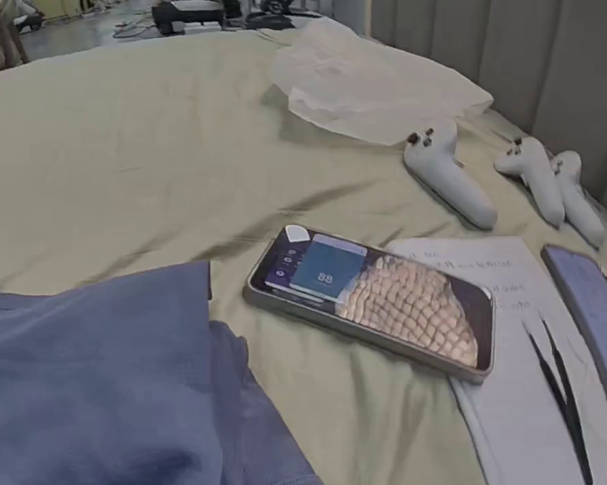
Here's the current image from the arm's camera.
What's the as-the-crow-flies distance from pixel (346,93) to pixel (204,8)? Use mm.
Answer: Close to 3714 mm.
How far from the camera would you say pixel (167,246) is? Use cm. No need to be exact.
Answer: The camera is 26 cm from pixel (167,246).
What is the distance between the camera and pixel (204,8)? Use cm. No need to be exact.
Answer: Approximately 334 cm.
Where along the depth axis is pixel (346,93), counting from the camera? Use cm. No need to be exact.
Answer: Around 43 cm.
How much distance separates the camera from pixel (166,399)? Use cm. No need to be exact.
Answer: 16 cm from the camera.
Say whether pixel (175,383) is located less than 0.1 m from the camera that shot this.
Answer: no
